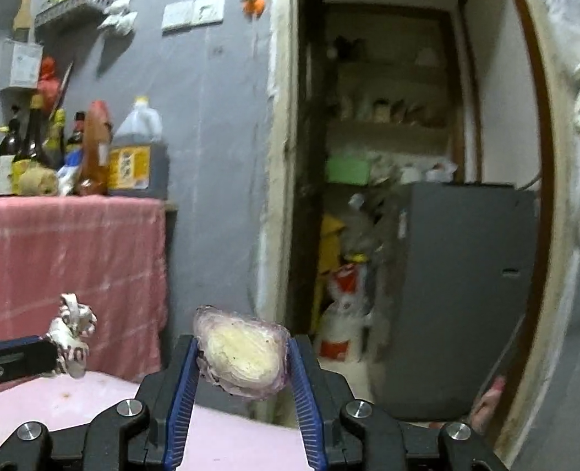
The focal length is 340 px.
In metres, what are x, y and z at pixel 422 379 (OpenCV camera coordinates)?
(0.480, 0.488, 1.048)

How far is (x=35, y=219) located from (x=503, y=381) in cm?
134.2

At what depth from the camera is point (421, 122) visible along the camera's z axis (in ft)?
6.037

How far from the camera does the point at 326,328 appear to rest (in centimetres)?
163.0

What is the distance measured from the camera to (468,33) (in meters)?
1.537

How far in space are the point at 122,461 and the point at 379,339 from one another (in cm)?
138.0

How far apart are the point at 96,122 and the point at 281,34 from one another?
0.475m

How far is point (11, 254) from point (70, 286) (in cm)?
12.7

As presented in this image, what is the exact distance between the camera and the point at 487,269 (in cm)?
98.8

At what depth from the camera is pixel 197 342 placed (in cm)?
11.2

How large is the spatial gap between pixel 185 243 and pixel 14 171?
46.1 cm

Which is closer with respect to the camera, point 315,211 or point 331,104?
point 315,211

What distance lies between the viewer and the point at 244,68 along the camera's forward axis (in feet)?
2.328

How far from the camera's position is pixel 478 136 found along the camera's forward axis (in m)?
1.609

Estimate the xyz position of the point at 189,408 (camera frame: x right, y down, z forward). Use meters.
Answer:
(-0.028, 0.050, 0.085)

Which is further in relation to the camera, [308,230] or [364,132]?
[364,132]

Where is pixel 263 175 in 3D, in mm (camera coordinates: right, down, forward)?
(-56, -129, 726)

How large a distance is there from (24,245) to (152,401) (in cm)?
40.5

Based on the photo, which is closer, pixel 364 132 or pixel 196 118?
pixel 196 118

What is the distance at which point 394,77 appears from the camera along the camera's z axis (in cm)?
186.3

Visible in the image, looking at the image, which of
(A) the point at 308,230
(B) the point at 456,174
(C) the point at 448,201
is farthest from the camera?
(B) the point at 456,174

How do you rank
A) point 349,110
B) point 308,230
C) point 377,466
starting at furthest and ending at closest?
point 349,110 > point 308,230 > point 377,466

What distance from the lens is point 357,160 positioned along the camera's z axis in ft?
5.976
